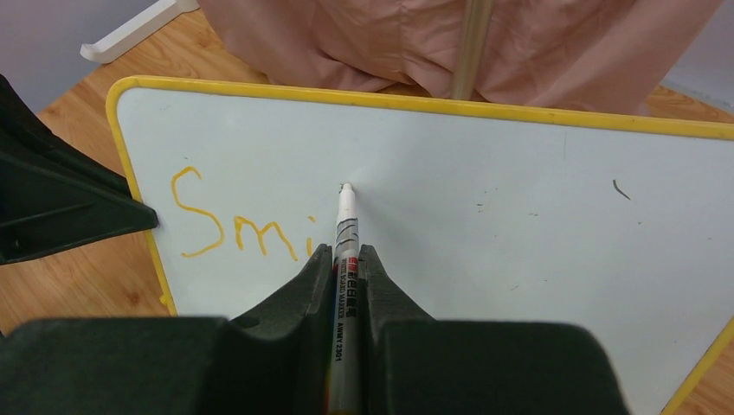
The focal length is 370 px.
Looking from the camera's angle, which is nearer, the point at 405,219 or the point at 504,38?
the point at 405,219

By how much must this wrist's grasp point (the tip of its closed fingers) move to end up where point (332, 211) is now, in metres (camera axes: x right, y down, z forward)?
(-0.012, -0.016, 0.064)

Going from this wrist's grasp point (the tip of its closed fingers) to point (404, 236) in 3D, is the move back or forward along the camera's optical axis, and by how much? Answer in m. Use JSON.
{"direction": "forward", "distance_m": 0.056}

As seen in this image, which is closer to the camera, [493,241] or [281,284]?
[493,241]

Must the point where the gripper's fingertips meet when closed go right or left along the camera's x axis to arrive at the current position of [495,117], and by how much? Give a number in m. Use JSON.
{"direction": "right", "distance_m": 0.065}

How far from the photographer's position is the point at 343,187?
7.90 inches

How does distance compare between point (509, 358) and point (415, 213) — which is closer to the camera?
point (509, 358)

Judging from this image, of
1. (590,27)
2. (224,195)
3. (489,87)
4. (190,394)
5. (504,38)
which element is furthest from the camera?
(489,87)

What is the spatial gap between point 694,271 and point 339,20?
0.34 metres

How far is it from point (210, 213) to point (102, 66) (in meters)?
0.51

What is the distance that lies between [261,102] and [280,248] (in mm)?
90

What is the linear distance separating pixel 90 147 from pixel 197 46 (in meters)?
0.21

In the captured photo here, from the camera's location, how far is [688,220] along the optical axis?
16.8 centimetres

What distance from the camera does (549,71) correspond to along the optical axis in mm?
325

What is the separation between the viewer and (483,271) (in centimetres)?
20.3

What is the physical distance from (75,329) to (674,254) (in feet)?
0.74

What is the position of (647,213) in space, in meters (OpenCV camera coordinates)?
(0.132, 0.004, 0.170)

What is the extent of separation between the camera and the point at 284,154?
0.20 meters

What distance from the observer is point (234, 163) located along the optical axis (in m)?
0.21

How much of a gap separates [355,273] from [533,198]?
0.11 m

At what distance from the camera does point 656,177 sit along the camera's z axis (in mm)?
163

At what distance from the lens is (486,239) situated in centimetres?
19.4

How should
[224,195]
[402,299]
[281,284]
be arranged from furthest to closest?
[281,284] > [224,195] > [402,299]

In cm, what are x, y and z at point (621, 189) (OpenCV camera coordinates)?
(11.8, -0.7, 16.8)

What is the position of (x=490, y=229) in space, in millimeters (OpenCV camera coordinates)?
(65, 12, 191)

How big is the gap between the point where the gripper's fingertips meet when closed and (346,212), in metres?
0.03

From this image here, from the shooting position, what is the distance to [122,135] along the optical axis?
209mm
